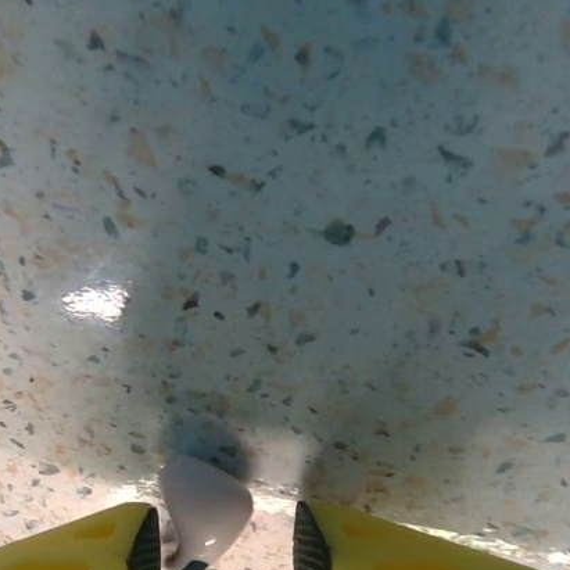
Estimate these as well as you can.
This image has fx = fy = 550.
gripper aperture needed for the pale whitish earbud at pixel [208, 502]?
=> Approx. 0.013 m
distance camera the pale whitish earbud at pixel [208, 502]
=> Approx. 0.085 m
